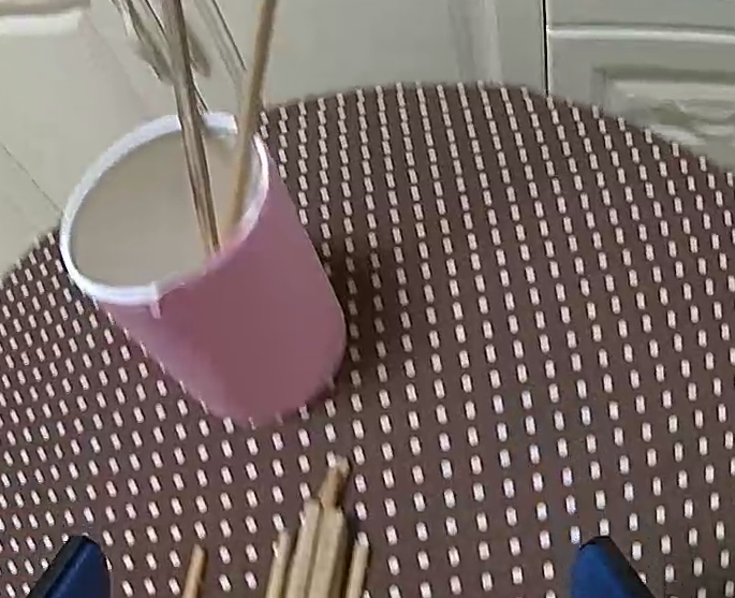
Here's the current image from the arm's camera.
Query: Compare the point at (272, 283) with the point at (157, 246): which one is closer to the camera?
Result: the point at (272, 283)
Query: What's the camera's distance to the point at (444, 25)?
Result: around 25.1 inches
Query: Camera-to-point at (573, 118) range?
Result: around 13.2 inches
